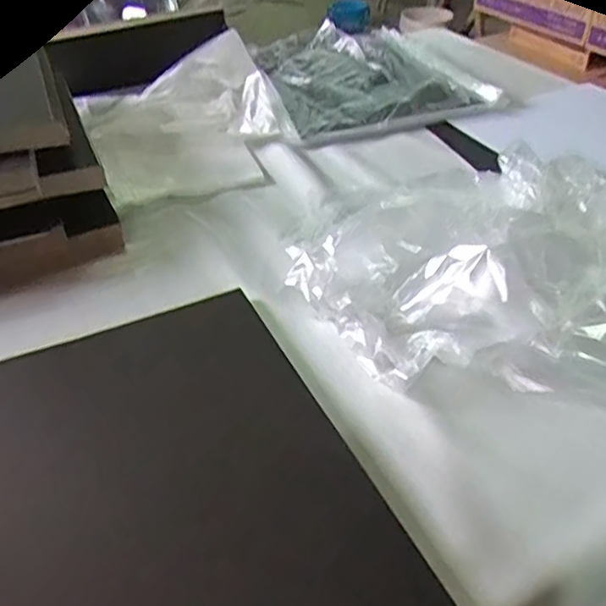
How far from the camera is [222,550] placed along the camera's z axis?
583 mm

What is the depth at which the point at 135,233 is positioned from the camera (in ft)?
2.952

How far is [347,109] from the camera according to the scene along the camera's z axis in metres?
1.103

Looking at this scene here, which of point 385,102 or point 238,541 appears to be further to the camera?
point 385,102

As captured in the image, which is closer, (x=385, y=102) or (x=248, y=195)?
(x=248, y=195)

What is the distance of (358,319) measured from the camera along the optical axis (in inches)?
26.76

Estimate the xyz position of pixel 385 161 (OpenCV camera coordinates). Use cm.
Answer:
(13.8, -23.8, 104.2)

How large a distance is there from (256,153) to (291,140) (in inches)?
2.50

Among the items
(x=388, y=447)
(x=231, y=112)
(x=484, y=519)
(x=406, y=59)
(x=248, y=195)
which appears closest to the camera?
(x=484, y=519)

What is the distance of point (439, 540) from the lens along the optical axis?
1.739 ft

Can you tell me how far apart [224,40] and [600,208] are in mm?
682

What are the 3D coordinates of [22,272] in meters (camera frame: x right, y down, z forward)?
(-0.370, -0.041, 0.820)

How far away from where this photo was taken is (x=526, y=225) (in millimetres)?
786

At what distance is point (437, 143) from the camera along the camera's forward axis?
1074mm

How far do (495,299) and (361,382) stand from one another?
164mm

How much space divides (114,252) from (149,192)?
131 mm

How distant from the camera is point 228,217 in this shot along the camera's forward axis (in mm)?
934

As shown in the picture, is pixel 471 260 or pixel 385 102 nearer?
pixel 471 260

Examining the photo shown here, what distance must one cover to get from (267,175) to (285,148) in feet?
0.273

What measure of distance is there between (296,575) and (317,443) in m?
0.116

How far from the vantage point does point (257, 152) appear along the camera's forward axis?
106.1cm

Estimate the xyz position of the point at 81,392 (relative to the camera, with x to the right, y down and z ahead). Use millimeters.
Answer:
(-242, 98, 679)

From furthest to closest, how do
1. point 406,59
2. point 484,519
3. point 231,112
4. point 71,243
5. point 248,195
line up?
point 406,59 → point 231,112 → point 248,195 → point 71,243 → point 484,519
